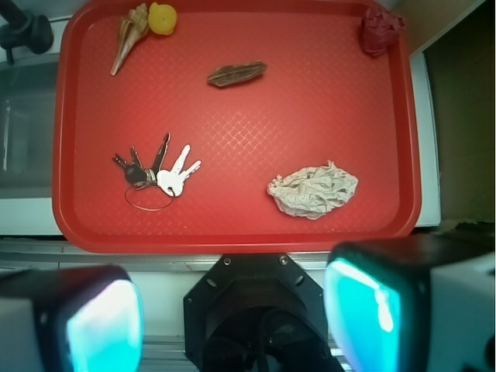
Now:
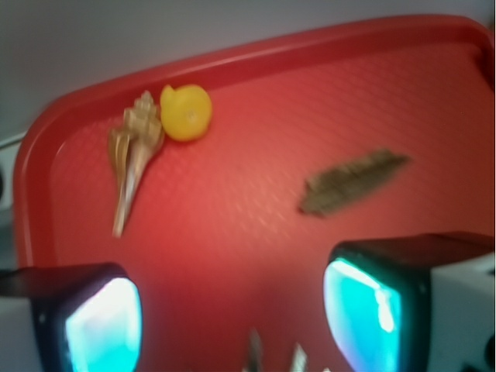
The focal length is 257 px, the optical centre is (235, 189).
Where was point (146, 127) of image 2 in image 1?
[139, 20]
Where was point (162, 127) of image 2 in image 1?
[147, 23]
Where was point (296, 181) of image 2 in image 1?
[212, 68]
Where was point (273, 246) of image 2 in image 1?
[190, 96]
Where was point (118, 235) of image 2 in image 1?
[112, 75]
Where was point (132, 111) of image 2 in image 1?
[133, 11]
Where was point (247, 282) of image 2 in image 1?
[173, 111]
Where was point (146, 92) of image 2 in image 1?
[144, 3]
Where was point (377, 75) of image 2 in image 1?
[277, 22]
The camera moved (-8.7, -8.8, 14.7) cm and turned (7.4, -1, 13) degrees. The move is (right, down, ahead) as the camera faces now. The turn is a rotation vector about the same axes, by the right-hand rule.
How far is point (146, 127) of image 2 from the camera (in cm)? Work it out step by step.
Match in image 1: (139, 20)
Lens distortion: too large to triangulate
Depth ≈ 15.2 cm
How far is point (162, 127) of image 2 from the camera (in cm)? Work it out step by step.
Match in image 1: (147, 23)
Lens distortion: too large to triangulate
Depth ≈ 15.9 cm
